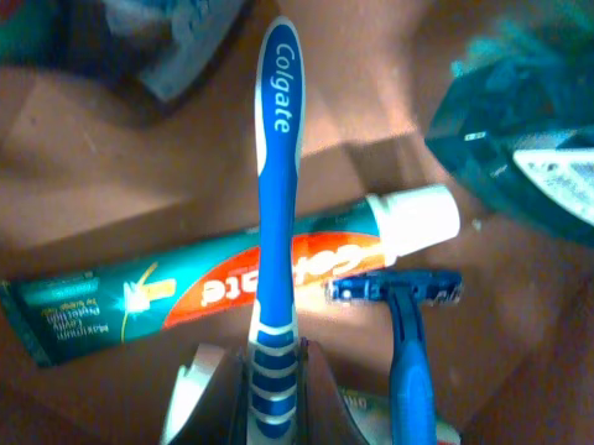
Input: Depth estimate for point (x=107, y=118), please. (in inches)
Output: 4.9 inches
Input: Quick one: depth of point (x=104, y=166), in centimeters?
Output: 12.6 centimeters
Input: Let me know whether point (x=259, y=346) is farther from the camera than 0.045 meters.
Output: yes
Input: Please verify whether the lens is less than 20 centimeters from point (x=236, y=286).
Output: yes
